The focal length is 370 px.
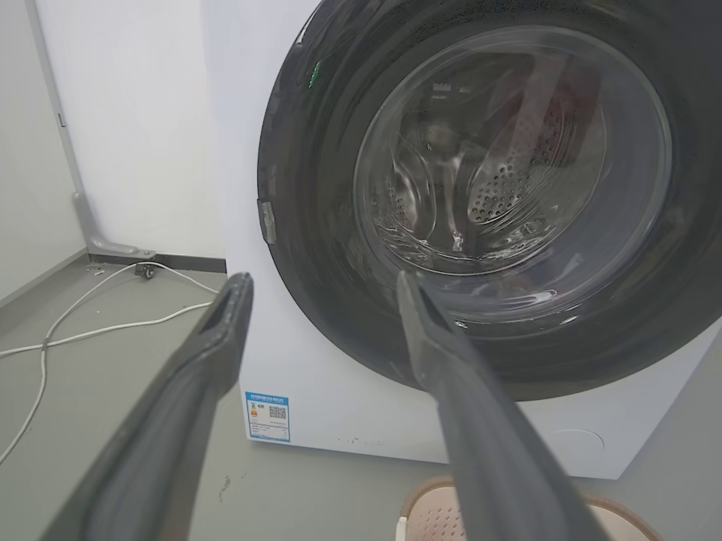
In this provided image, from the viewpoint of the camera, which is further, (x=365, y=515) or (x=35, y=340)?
(x=35, y=340)

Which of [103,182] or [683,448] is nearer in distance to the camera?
[683,448]

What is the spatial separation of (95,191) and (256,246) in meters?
0.951

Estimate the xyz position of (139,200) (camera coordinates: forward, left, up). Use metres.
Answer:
(1.077, 0.681, 0.215)

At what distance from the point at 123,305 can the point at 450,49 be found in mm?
1080

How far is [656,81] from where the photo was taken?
31.7 cm

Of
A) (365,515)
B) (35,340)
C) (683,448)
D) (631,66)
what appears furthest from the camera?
(35,340)

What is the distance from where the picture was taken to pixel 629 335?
1.384ft

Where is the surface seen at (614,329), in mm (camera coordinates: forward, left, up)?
(426, -282, -66)

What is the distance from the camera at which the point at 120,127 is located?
944mm

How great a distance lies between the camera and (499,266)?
0.485 m

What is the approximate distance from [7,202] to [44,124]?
23.0 cm

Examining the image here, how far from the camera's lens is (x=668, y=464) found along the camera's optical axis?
66.6cm

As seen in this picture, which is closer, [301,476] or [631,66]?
[631,66]

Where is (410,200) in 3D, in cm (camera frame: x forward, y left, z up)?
(45.7, -6.0, 8.7)

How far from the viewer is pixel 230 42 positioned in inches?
13.18

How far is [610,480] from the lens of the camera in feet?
2.108

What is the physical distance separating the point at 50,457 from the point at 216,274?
2.237 feet

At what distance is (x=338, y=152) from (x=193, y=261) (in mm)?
987

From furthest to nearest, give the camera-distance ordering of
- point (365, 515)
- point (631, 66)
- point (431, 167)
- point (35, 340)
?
point (35, 340), point (365, 515), point (431, 167), point (631, 66)

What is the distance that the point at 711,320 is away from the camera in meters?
0.391

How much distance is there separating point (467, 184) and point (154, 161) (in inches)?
36.52

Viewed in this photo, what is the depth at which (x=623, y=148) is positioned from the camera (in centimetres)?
37.8
